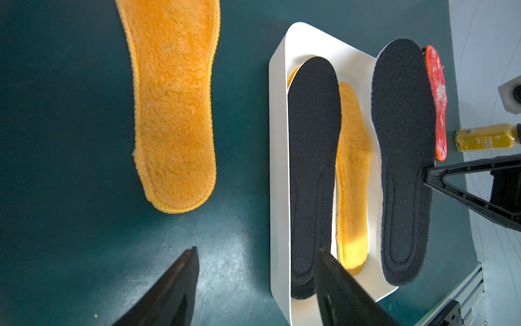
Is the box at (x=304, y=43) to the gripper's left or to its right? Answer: right
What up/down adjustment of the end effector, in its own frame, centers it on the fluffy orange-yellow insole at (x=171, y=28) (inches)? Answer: 4 up
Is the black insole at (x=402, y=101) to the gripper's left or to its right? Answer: right
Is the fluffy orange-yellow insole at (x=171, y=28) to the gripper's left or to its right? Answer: left
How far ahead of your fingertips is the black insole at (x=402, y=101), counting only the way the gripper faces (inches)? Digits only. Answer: 5
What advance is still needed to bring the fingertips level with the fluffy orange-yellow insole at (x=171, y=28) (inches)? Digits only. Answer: 4
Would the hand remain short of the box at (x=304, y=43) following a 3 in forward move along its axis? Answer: yes
